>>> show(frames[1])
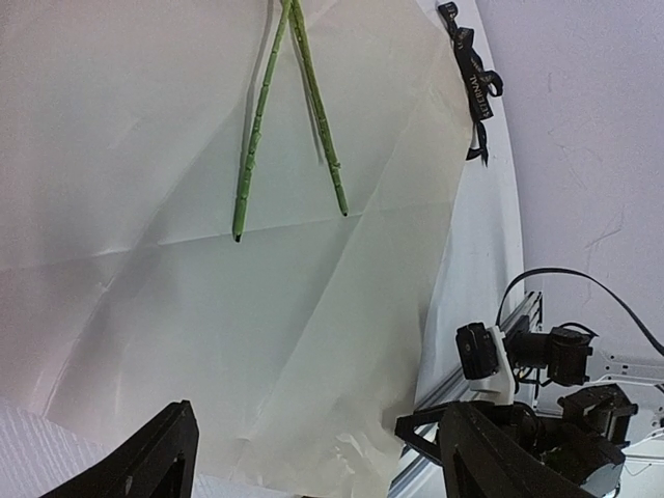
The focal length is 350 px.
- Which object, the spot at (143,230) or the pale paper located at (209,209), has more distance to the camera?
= pale paper located at (209,209)
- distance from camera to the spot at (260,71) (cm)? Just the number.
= 22.0
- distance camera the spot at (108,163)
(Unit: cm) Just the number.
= 15.2
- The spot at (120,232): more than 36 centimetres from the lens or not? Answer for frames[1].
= No
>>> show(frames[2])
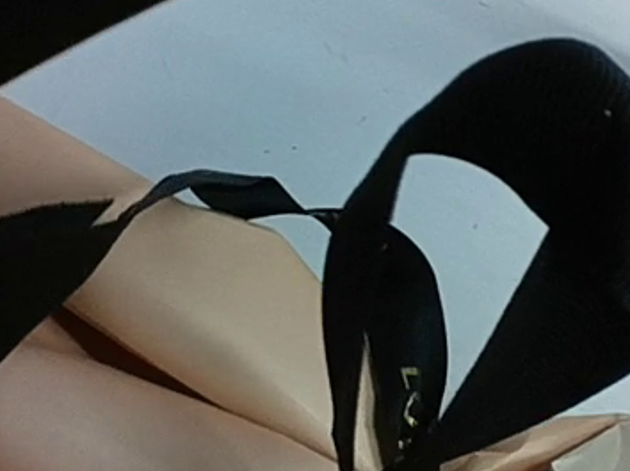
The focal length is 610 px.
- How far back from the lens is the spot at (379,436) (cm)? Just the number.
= 14.0
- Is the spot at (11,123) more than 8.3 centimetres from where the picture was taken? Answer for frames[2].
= Yes
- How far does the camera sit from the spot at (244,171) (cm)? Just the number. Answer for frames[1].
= 20.9
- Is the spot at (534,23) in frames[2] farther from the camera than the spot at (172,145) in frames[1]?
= Yes
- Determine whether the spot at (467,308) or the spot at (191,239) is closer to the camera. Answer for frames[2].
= spot at (191,239)
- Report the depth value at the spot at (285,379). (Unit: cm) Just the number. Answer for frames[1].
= 22.4
